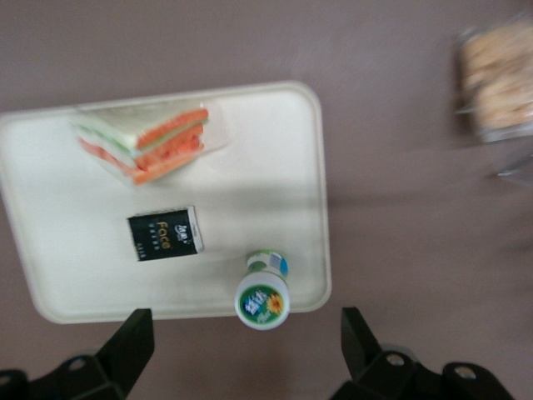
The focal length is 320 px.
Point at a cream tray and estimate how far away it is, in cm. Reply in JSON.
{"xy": [67, 251], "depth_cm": 40.4}
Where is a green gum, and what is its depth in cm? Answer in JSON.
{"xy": [262, 298], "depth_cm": 30.7}
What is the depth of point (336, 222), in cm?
37.7
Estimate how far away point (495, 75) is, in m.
0.292
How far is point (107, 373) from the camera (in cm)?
10.2
